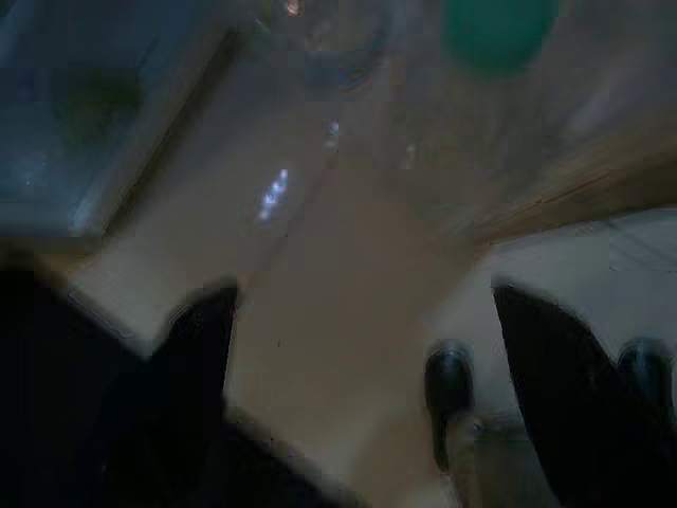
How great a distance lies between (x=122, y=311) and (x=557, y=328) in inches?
29.20

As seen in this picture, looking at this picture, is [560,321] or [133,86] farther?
[133,86]

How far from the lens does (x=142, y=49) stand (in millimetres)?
584

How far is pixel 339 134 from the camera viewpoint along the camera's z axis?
0.68 meters

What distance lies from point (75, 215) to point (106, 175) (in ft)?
0.27

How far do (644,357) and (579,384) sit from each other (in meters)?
0.68

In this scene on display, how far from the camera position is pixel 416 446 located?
65.0 cm

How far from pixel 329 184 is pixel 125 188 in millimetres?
331

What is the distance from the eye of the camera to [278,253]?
683mm

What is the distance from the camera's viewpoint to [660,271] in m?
0.62

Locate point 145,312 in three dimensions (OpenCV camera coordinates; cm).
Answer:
(-32.0, 9.5, 69.6)

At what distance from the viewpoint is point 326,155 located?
683 mm

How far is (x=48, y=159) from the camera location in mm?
560

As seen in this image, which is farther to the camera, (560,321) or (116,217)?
(116,217)

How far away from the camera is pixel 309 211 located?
0.68 metres

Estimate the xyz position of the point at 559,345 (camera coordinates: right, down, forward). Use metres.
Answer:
(0.044, 0.018, 0.083)

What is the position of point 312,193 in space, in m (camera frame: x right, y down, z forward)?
(-0.043, -0.100, 0.683)

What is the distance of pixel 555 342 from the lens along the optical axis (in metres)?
0.09

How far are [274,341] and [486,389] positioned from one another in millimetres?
336

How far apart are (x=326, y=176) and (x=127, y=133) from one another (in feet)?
1.01
